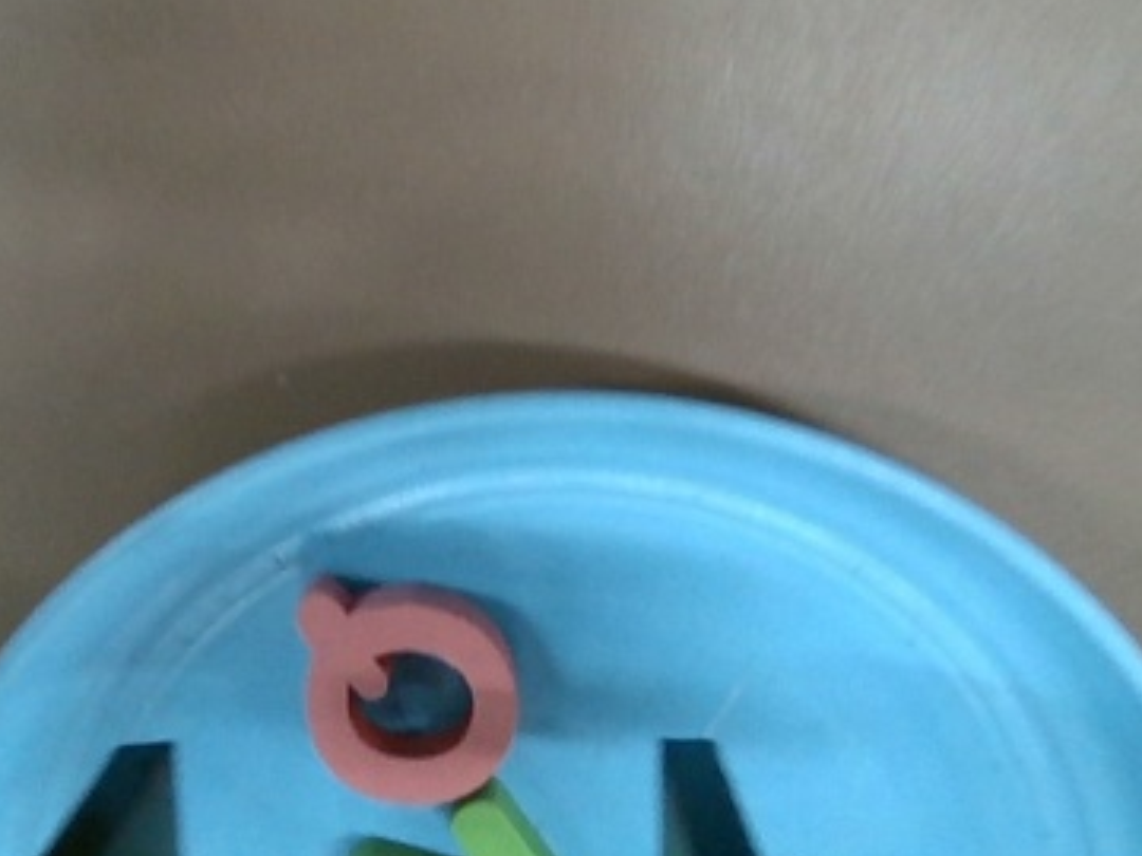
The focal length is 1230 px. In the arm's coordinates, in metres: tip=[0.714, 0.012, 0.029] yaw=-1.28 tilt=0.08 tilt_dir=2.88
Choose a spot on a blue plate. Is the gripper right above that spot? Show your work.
Blue plate: pixel (997, 629)
Where the gripper would land: (430, 707)
Gap right in the picture ≈ 0.082 m
Gap up in the picture ≈ 0.016 m
Picture right, in the arm's axes = (cos(yaw), sin(yaw)) = (cos(-1.28), sin(-1.28)) = (0.287, -0.958)
Picture up, in the arm's axes = (-sin(yaw), cos(yaw)) = (0.958, 0.287)
Move = gap right × picture right + gap up × picture up = 0.082 × (0.287, -0.958) + 0.016 × (0.958, 0.287) = (0.039, -0.074) m
Target = tip + move = (0.714, 0.012) + (0.039, -0.074) = (0.753, -0.062) m
Length of the move = √(0.039² + (-0.074)²) = 0.084 m
Lined up (within 0.02 m)? 0.084 ≥ 0.02, so no
